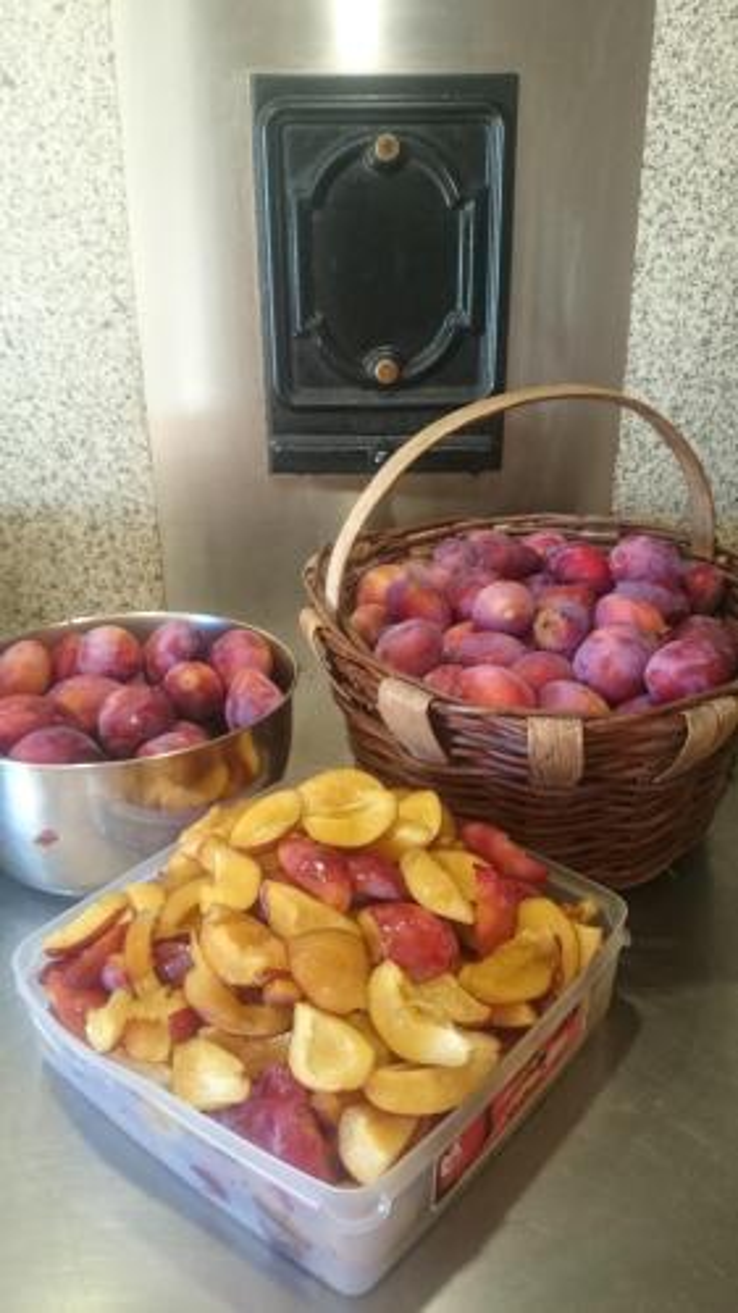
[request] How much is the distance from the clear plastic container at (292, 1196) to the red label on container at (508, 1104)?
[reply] 12 cm or so.
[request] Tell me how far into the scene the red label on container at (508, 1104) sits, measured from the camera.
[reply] The red label on container at (508, 1104) sits about 73 cm away.
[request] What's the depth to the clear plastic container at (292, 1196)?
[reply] 67 cm from the camera.
